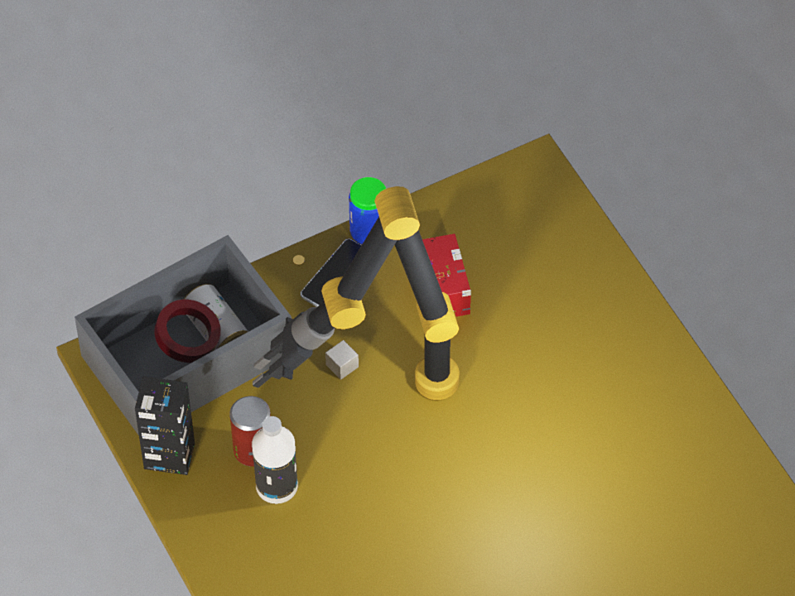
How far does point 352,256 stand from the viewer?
519.7 cm

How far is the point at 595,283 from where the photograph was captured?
5170mm

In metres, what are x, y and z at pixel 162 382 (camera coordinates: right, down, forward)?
(-0.378, 0.137, 4.837)

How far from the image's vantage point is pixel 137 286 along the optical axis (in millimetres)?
5029

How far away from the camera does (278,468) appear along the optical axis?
4839mm

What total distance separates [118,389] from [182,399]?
0.625 ft

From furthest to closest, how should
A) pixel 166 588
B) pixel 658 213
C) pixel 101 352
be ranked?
pixel 658 213, pixel 166 588, pixel 101 352

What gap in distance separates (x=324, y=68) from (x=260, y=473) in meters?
1.716

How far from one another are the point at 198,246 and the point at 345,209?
31.3cm

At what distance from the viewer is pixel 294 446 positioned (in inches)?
190.39

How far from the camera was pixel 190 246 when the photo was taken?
6.140m

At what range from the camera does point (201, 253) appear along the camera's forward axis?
5066 millimetres

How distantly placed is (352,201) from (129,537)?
983 millimetres

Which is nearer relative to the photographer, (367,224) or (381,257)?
(381,257)

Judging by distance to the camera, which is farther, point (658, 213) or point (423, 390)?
point (658, 213)

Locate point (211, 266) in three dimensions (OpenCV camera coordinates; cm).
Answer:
(-31.6, -5.4, 510.4)

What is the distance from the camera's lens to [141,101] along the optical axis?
6351 millimetres

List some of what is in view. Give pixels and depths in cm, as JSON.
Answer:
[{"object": "jar", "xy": [363, 206], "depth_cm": 512.4}, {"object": "can", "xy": [247, 425], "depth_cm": 487.2}]
